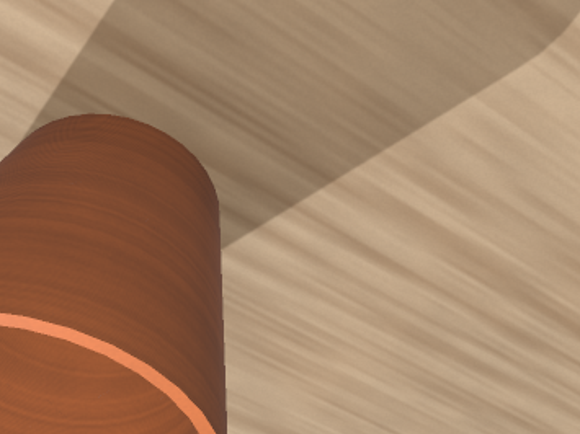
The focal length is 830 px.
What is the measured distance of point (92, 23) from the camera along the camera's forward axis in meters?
0.21

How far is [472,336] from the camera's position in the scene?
27.1cm

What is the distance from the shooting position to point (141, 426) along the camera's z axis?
221mm

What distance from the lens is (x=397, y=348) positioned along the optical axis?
27.6 cm

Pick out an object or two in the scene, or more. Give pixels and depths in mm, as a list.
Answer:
- cup [20, 408]: 225 mm

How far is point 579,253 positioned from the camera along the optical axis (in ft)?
0.82

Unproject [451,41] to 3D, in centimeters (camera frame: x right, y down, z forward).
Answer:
(4.2, -4.5, 21.1)

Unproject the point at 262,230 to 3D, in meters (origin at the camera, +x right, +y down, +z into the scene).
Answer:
(-0.008, 0.004, 0.250)

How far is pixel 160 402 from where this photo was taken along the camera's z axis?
0.733 feet

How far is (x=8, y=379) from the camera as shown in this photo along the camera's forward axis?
0.750 feet

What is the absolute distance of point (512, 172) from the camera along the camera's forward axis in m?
0.23
